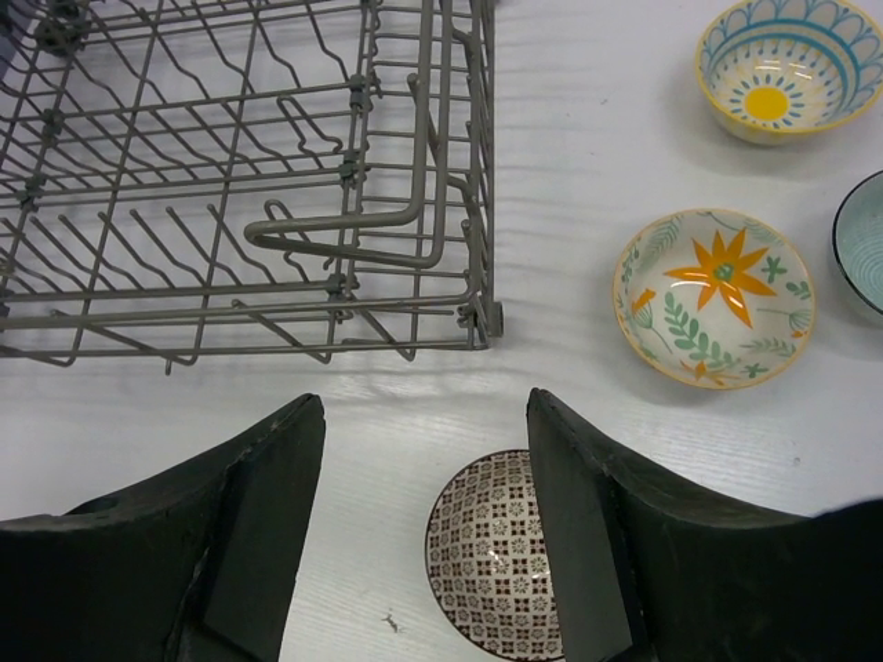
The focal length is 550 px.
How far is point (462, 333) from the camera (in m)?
0.403
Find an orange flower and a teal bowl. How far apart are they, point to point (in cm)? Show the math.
Orange flower: pixel (722, 268), depth: about 38.1 cm
Teal bowl: pixel (857, 240), depth: about 36.2 cm
Gap across the image: about 8.4 cm
Depth gap = 38.1 - 36.2 = 1.9 cm
Straight-line distance = sqrt(gap across the image^2 + depth gap^2) = sqrt(8.4^2 + 1.9^2) = 8.6 cm
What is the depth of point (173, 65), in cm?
51.5
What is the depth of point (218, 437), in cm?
43.2
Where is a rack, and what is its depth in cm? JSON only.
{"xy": [237, 175], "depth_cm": 46.4}
